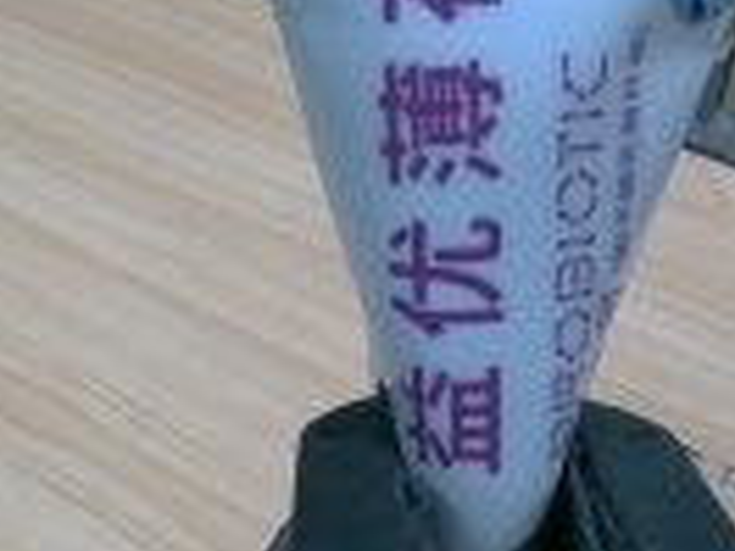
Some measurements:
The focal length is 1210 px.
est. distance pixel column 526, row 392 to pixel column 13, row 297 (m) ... 0.24
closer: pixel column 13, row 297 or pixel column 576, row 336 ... pixel column 576, row 336
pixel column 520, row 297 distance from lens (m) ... 0.08
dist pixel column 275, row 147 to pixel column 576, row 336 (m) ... 0.28
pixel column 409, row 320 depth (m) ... 0.09
